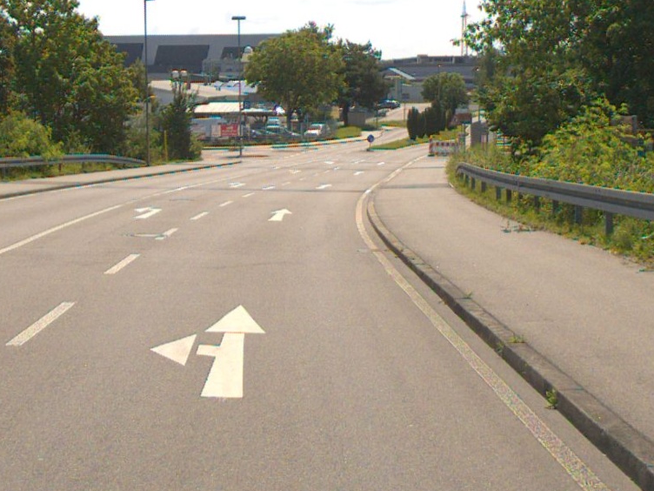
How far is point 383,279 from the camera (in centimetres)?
1597

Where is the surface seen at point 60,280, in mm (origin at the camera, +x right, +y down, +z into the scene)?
(-2870, 366, 15087)

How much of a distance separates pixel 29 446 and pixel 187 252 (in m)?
12.0

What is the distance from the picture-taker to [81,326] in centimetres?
1152

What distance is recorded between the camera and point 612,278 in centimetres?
1426

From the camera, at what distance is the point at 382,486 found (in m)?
6.50

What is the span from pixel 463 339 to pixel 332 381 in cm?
227

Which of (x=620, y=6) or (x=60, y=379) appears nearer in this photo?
(x=60, y=379)

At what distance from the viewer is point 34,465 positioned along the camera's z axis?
664cm

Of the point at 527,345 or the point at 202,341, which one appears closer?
the point at 527,345

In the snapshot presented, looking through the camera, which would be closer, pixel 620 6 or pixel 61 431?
pixel 61 431

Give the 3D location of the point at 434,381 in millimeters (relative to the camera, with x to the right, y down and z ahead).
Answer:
(691, 833, 9172)

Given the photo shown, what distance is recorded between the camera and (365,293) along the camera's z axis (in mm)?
14340

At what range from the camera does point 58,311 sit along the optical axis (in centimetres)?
1258

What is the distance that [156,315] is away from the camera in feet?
41.0

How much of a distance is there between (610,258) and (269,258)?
4506 millimetres

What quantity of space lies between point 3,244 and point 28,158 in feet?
104

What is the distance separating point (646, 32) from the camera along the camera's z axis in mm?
37995

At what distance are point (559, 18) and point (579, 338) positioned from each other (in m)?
27.2

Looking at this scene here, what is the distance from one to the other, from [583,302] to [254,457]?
20.2ft

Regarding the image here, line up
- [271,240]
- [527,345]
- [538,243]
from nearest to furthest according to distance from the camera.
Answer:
[527,345] → [538,243] → [271,240]

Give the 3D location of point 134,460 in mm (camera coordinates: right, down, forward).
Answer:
(-929, 987, 6817)

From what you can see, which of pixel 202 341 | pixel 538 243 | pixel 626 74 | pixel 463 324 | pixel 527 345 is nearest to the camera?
pixel 527 345
